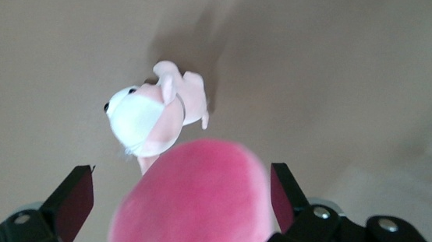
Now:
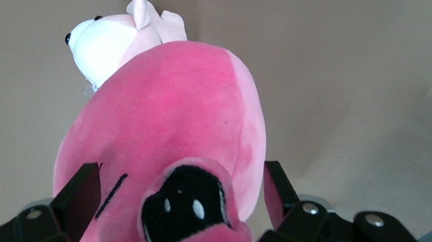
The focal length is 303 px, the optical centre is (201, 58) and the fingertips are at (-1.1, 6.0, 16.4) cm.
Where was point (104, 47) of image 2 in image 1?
[136, 120]
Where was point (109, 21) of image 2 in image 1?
[141, 96]
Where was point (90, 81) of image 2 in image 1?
[124, 145]
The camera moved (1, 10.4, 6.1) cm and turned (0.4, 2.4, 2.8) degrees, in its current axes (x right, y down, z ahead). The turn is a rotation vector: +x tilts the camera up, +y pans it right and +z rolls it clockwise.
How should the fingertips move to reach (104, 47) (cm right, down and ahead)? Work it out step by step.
Same point in image 1: (136, 120)
Lens distortion: small
With the camera's turn undone = (136, 120) rotated by (-0.4, -2.4, -2.8) degrees = (126, 126)
Parallax in y = 126 - 47 = 79 px
Pixels from centre = 126 - 58 = 68 px
Depth = (focal length * move down - pixels from centre * move ahead) / parallax = (303 * 10.4 - 68 * 6.1) / 79 = (3151.2 - 414.8) / 79 = 2736.4 / 79 = 34.6 cm
Right of the camera = (x - centre x) * depth / focal length = (104 - 201) * 34.6 / 303 = -11.1 cm
Down from the camera = (y - centre y) * depth / focal length = (47 - 58) * 34.6 / 303 = -1.3 cm
Offset = (right, down, depth) - fingertips = (-11.1, -1.3, 34.6) - (-1.1, 6.0, 16.4) = (-10.0, -7.3, 18.2) cm
Between the fingers? no
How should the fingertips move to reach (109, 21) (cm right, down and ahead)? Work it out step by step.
Same point in image 1: (141, 96)
Lens distortion: small
With the camera's turn undone = (141, 96) rotated by (-0.4, -2.4, -2.8) degrees = (130, 102)
Parallax in y = 102 - 21 = 81 px
Pixels from centre = 102 - 58 = 44 px
Depth = (focal length * move down - pixels from centre * move ahead) / parallax = (303 * 10.4 - 44 * 6.1) / 81 = (3151.2 - 268.4) / 81 = 2882.8 / 81 = 35.6 cm
Right of the camera = (x - centre x) * depth / focal length = (109 - 201) * 35.6 / 303 = -10.8 cm
Down from the camera = (y - centre y) * depth / focal length = (21 - 58) * 35.6 / 303 = -4.3 cm
Offset = (right, down, depth) - fingertips = (-10.8, -4.3, 35.6) - (-1.1, 6.0, 16.4) = (-9.7, -10.3, 19.2) cm
Between the fingers? no
